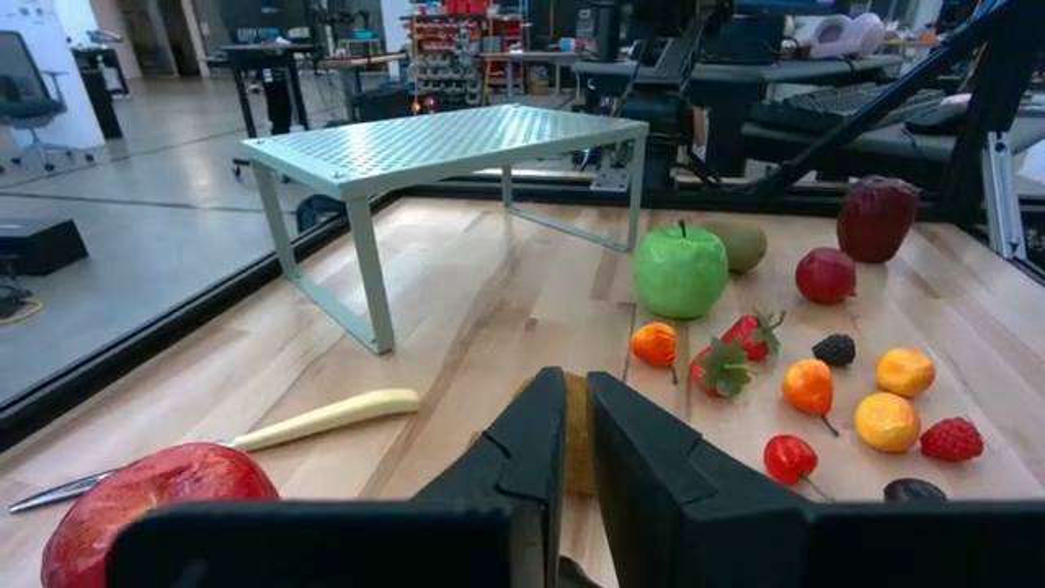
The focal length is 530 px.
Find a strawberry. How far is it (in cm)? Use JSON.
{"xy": [952, 441], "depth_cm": 23.6}
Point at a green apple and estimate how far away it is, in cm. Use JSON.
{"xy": [680, 255], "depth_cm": 34.6}
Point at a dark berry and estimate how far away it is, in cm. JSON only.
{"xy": [836, 350], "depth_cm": 29.8}
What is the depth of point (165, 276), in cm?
234.9
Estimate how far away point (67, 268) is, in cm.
254.9
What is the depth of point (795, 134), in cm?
66.6
